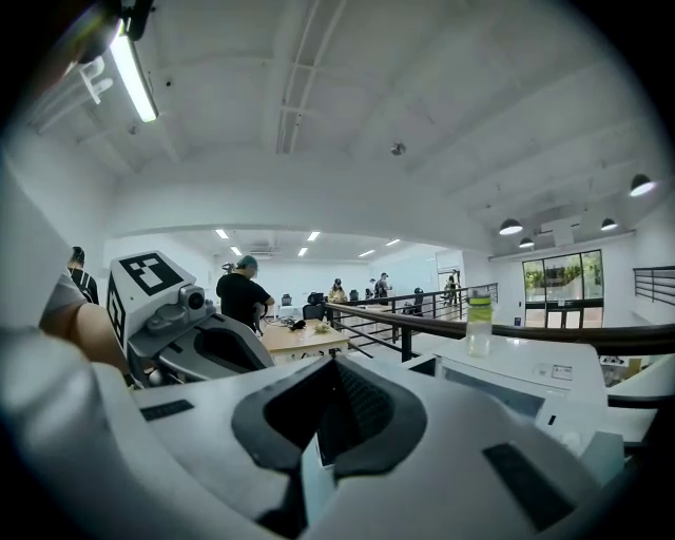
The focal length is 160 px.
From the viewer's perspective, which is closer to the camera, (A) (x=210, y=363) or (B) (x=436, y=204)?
(A) (x=210, y=363)

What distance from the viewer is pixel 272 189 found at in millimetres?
2078

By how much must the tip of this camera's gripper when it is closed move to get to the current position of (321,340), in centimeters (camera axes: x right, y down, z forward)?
(-14.9, 54.8, 132.8)

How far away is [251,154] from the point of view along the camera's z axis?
6.401 feet

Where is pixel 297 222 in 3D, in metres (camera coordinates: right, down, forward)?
(-0.575, -0.781, 2.200)

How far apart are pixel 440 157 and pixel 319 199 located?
252.1 cm

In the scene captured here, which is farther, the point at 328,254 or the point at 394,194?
the point at 328,254

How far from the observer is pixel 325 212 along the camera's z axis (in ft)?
7.729

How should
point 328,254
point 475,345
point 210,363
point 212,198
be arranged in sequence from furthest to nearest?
point 328,254, point 212,198, point 475,345, point 210,363

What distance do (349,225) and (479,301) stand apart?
236.0 cm

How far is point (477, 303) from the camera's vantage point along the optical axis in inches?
12.62

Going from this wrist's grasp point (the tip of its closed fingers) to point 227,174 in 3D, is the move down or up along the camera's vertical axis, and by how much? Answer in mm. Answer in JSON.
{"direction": "up", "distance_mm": 1545}

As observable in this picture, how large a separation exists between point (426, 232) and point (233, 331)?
12.415ft

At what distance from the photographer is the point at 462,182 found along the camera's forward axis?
9.435 ft

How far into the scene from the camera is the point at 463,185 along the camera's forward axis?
2.942 meters

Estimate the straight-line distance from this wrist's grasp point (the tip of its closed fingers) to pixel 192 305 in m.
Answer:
0.141

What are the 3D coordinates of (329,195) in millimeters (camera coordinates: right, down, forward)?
(-131, -1285, 2386)

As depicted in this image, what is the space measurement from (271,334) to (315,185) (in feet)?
7.284

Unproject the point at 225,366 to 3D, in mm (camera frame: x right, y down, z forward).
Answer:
(-92, 74, 104)

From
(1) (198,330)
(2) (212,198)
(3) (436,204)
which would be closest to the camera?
(1) (198,330)

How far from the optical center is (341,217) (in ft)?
8.044

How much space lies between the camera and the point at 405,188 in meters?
2.926

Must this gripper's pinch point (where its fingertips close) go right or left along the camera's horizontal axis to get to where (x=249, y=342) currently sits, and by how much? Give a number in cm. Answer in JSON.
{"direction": "left", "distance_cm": 8.3}

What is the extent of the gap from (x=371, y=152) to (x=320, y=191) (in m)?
1.238

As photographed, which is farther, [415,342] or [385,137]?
[415,342]

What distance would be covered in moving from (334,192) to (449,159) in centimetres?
243.6

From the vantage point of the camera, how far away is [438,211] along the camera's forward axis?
3288 millimetres
